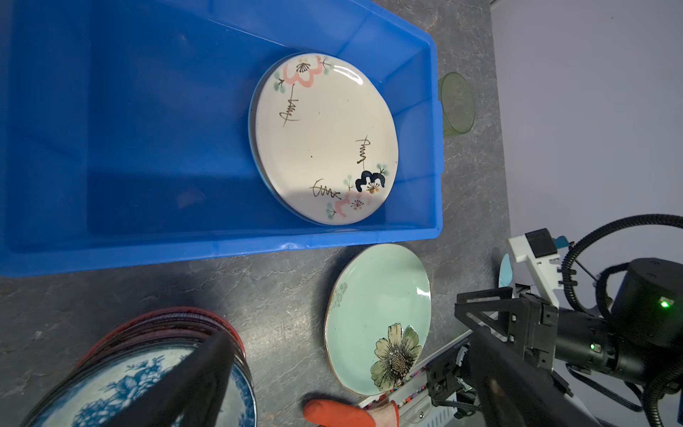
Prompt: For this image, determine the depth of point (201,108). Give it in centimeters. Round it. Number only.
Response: 25

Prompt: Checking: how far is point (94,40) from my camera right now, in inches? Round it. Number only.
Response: 8

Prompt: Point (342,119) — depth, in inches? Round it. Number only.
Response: 12

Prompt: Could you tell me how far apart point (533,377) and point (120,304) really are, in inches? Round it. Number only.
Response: 12

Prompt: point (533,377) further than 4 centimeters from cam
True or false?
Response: true

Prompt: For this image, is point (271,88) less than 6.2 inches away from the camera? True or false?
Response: false

